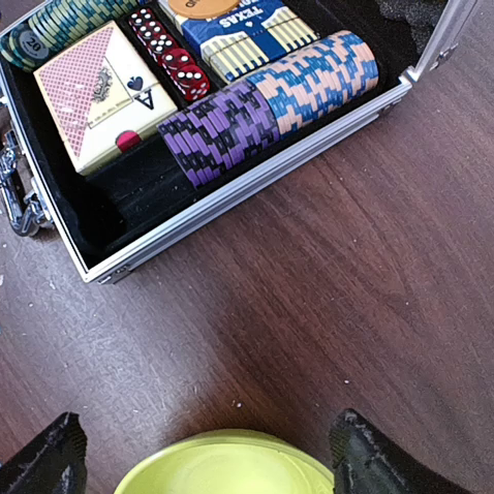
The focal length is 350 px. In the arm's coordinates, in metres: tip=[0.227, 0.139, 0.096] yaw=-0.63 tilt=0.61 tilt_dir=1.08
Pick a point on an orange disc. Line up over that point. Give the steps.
Orange disc: at (191, 12)
Spot straight below the gripper: (224, 378)
Offset right in the picture ~ -0.011 m
Offset up in the picture ~ 0.211 m
Picture right, in the arm's axes = (cos(yaw), sin(yaw)) = (cos(-0.63), sin(-0.63)) = (0.808, -0.589)
Picture up, in the arm's axes = (-sin(yaw), cos(yaw)) = (0.589, 0.808)
Move = offset right * picture right + offset up * picture up = -0.011 * (0.808, -0.589) + 0.211 * (0.589, 0.808) = (0.115, 0.177) m
New position = tip + move = (0.227, 0.139) + (0.115, 0.177) = (0.342, 0.316) m
Distance to move = sqrt(0.115**2 + 0.177**2) = 0.211 m
Already lined up (within 0.02 m)? 0.211 >= 0.02, so no
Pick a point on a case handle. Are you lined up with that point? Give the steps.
Case handle: at (30, 211)
Spot straight below the gripper: (224, 378)
Offset right in the picture ~ -0.104 m
Offset up in the picture ~ 0.090 m
Picture right, in the arm's axes = (cos(yaw), sin(yaw)) = (cos(-0.63), sin(-0.63)) = (0.808, -0.589)
Picture up, in the arm's axes = (-sin(yaw), cos(yaw)) = (0.589, 0.808)
Move = offset right * picture right + offset up * picture up = -0.104 * (0.808, -0.589) + 0.090 * (0.589, 0.808) = (-0.031, 0.134) m
New position = tip + move = (0.227, 0.139) + (-0.031, 0.134) = (0.196, 0.273) m
Distance to move = sqrt((-0.031)**2 + 0.134**2) = 0.138 m
Lined up (within 0.02 m)? 0.138 >= 0.02, so no
